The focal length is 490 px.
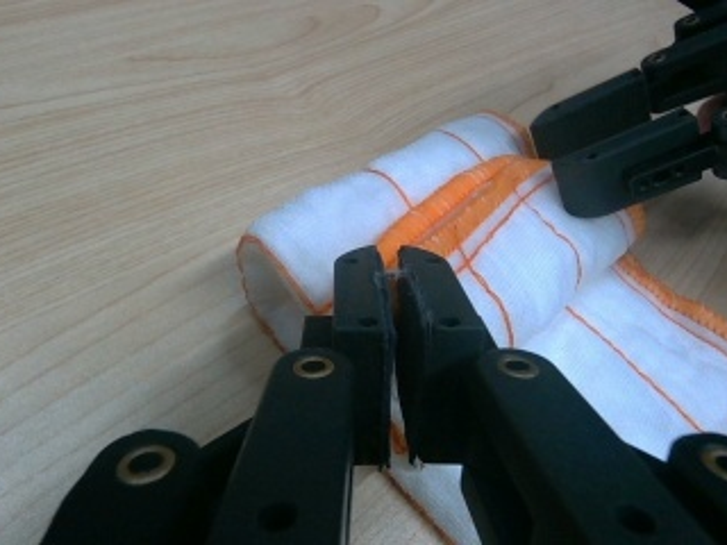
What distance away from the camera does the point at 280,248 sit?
0.129 metres

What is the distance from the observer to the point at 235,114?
194 millimetres

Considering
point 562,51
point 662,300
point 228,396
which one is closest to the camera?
point 228,396

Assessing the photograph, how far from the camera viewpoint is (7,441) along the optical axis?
0.112 meters

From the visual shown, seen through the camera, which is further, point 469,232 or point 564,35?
point 564,35

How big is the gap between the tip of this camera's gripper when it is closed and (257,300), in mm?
47

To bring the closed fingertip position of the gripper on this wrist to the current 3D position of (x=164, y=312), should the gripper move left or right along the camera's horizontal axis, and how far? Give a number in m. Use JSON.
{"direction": "left", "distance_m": 0.062}

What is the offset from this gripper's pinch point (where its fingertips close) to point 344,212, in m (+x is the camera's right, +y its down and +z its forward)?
(-0.010, -0.025, 0.026)

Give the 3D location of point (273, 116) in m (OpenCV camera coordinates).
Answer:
(-0.037, -0.063, 0.199)

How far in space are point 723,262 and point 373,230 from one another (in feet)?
0.572

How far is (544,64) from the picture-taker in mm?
282

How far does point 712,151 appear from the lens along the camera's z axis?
0.474 feet

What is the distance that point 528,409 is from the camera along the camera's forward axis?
6.2 centimetres

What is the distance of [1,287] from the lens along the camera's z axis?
0.132m

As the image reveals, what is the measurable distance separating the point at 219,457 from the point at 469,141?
0.143 m

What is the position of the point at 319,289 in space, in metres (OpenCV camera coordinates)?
(-0.011, 0.004, 0.116)

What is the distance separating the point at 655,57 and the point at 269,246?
0.153m

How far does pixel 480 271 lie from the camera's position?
0.139 meters

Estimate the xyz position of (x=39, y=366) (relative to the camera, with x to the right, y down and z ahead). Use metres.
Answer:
(-0.084, 0.024, 0.123)

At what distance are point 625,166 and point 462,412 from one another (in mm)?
113

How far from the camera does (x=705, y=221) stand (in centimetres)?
23.4

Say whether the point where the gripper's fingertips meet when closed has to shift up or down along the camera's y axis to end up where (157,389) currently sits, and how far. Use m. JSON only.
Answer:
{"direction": "down", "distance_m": 0.023}

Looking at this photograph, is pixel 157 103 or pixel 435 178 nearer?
pixel 435 178

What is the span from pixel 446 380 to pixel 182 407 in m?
0.080

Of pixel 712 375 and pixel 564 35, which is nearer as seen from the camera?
pixel 712 375

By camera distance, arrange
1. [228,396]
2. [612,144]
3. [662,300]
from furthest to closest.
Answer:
[662,300] > [612,144] > [228,396]
